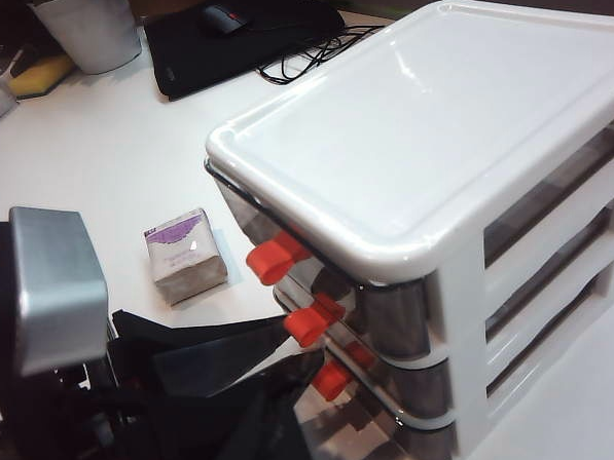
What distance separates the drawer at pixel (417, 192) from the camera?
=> about 15.2 centimeters
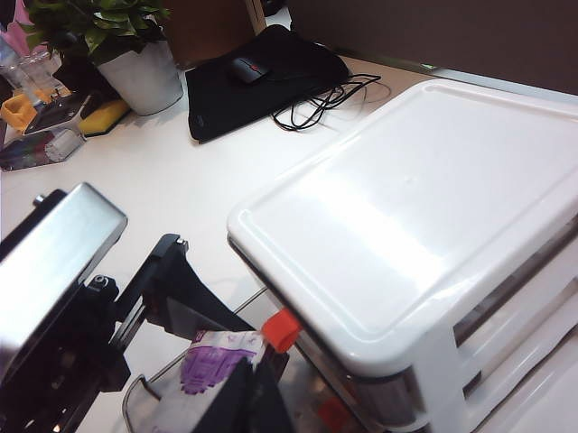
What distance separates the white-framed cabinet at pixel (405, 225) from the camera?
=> about 18.2 centimeters
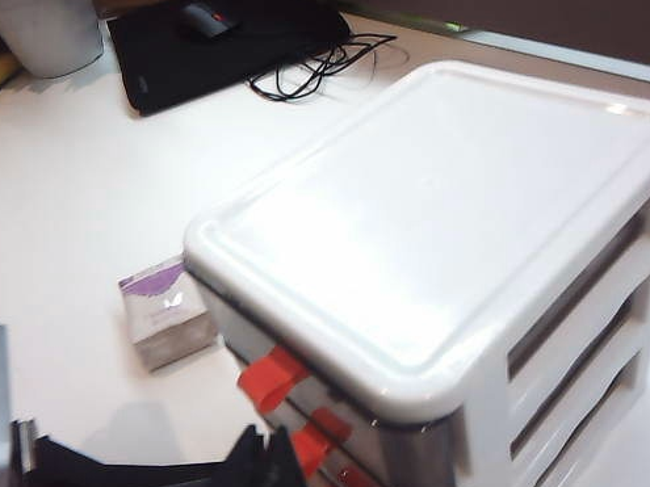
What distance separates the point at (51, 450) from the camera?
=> about 22.6 centimeters
